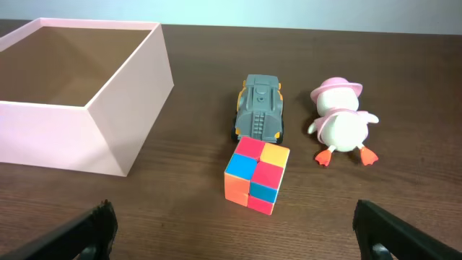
- Reading the image line by line, starting at the top like a page of text, which of the multicoloured cube at (254, 172) or the white duck toy comes later?
[A] the white duck toy
[B] the multicoloured cube
- [B]
- Starting above the multicoloured cube at (254, 172), does the gripper need to move left in the image to reach the pink hat?
[A] no
[B] yes
- [A]
- If I flick the pink hat sideways toward whichever left-or-right border of the image is farthest, does it go left or right?
[A] left
[B] right
- [A]
- From the camera's view, which of the two is not the rightmost: the multicoloured cube at (254, 172) or the white duck toy?
[A] the multicoloured cube
[B] the white duck toy
- [A]
- If they were matching objects, which would take up fewer pixels in this wrist-camera shot, the multicoloured cube at (254, 172) or the pink hat?
[A] the pink hat
[B] the multicoloured cube
- [A]
- Would cropping away the left half of the photo leave the white duck toy in it?
[A] no
[B] yes
- [B]
